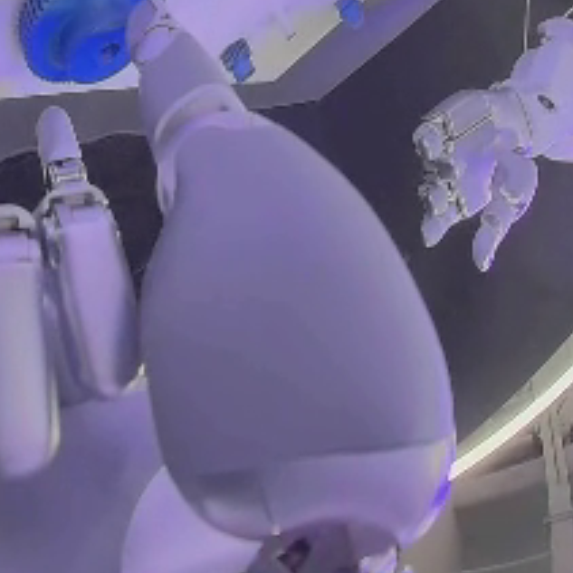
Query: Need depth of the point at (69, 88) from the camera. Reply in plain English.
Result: About 5.9 inches from the camera.
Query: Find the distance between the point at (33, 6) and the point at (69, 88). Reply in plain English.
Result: Just about 3.1 inches.
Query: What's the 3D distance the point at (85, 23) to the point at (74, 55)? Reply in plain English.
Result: That's roughly 0.5 inches.
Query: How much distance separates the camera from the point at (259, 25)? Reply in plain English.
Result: The point at (259, 25) sits about 9.3 inches away.
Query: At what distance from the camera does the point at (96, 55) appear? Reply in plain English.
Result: Its depth is about 4.2 inches.
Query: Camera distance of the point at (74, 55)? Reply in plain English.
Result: Maybe 3.9 inches.
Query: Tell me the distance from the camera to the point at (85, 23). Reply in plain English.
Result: 3.6 inches from the camera.
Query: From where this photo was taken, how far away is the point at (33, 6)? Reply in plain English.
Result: I'd estimate 3.2 inches.
